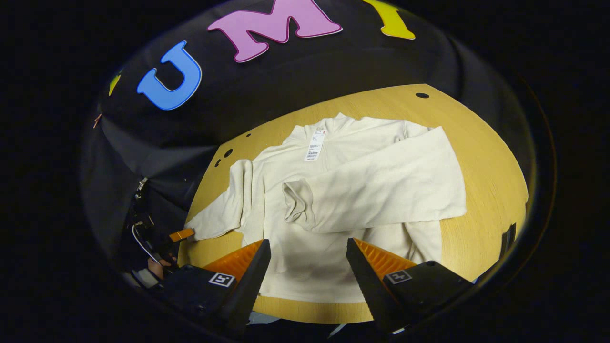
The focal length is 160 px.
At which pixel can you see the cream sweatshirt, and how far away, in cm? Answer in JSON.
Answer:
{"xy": [343, 200], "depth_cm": 26.0}

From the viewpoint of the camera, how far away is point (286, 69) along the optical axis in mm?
395

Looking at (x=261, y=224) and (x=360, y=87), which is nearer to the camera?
(x=261, y=224)

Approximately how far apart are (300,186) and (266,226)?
0.123 meters

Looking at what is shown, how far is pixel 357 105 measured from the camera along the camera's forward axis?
46.9 centimetres

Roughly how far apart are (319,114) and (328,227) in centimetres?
45.5

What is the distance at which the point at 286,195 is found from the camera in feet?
0.841

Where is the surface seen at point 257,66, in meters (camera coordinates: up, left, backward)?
(0.407, 0.161, -0.365)

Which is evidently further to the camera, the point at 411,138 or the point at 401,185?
the point at 411,138

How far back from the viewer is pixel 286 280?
0.654 ft

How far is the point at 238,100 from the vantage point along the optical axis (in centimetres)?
48.7

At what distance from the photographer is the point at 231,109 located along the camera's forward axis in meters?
0.515

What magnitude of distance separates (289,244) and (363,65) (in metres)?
0.646

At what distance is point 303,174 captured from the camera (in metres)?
0.348

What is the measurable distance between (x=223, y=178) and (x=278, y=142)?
0.835ft

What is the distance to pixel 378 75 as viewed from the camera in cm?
42.2

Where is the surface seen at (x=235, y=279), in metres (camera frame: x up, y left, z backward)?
(-0.071, 0.042, -0.064)

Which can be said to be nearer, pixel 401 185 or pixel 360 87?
pixel 401 185
